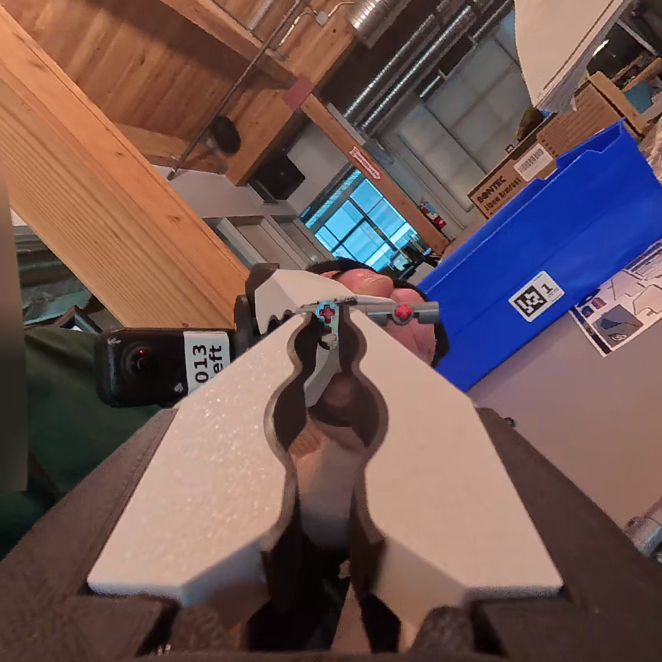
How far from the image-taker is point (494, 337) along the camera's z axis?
47.0 centimetres

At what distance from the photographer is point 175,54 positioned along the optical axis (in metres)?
4.07

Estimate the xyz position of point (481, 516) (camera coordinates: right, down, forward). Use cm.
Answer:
(2.3, 2.9, 7.2)

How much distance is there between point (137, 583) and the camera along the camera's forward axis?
0.06 m

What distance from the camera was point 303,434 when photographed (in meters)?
0.76

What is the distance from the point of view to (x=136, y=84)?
399.1cm

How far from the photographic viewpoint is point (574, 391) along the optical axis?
0.32 metres

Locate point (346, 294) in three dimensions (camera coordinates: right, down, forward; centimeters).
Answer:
(0.5, -1.2, 17.2)

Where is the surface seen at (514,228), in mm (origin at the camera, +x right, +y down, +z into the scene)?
(164, -88, 441)

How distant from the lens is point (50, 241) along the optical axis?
817 millimetres

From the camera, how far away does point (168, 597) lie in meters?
0.06

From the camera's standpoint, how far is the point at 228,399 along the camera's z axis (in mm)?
95
